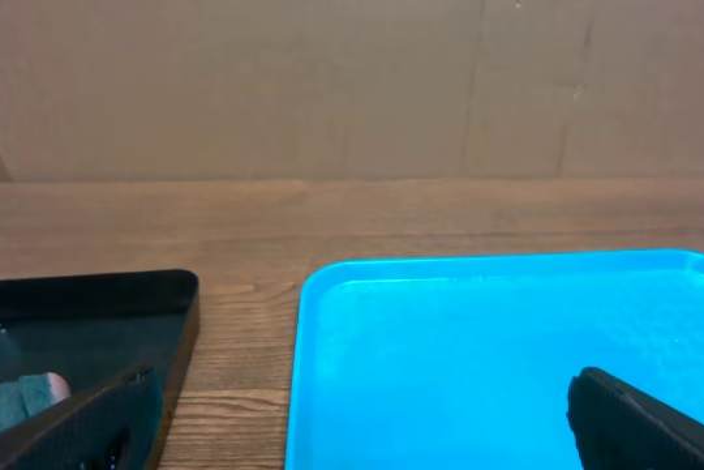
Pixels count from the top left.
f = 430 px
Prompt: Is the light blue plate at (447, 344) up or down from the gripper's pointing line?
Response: Down

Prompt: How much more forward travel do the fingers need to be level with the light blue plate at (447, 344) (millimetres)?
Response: About 188 mm

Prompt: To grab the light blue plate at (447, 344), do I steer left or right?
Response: Right

